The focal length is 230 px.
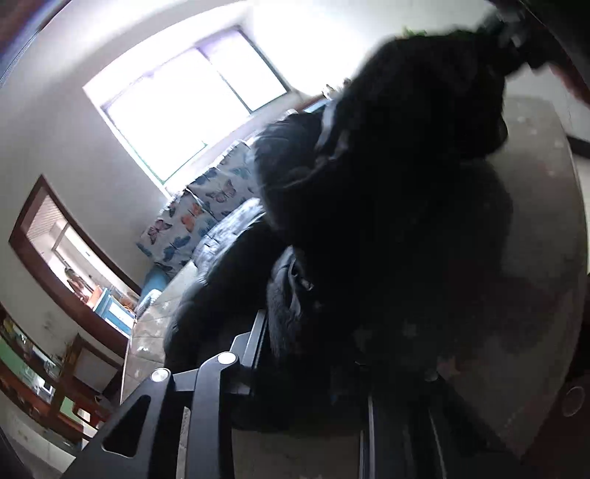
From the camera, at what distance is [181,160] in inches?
95.08

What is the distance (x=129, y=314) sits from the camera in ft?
9.158

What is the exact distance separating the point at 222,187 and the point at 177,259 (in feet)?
2.396

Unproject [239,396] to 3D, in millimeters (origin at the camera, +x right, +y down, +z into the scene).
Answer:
(-18, 47, 62)

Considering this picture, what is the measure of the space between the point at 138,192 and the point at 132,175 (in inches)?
6.93

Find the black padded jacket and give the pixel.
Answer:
(387, 206)

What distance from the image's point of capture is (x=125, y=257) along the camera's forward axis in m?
1.689

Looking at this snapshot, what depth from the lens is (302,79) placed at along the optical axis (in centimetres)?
238.0

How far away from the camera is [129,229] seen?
167.8cm

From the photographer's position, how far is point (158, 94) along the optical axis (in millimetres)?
1967

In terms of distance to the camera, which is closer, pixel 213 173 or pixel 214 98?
pixel 213 173

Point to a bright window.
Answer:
(184, 96)

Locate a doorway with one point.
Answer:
[70, 258]

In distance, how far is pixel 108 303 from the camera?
238.0cm

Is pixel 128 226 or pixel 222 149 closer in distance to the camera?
pixel 128 226

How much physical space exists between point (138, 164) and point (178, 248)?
930mm

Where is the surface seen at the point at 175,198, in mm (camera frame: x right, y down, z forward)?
(-1015, -480, 1695)

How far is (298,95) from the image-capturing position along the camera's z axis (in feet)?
8.801

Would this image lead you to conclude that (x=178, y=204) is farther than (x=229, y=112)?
No

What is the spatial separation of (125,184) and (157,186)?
1.094 ft

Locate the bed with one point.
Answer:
(535, 258)
